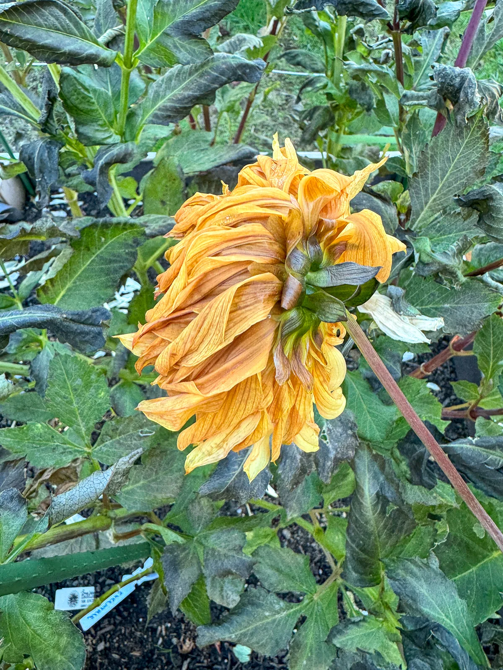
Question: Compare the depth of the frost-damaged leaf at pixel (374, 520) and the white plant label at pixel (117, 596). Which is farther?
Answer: white plant label

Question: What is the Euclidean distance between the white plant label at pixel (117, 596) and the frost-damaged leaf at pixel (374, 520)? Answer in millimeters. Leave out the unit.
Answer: 232

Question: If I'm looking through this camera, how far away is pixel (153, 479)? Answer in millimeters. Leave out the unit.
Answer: 485

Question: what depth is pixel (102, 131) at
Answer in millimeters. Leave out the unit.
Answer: 494

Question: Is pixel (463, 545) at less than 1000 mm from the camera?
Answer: yes

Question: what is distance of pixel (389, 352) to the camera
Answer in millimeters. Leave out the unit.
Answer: 533

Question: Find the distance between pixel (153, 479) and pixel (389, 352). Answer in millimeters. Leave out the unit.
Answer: 169

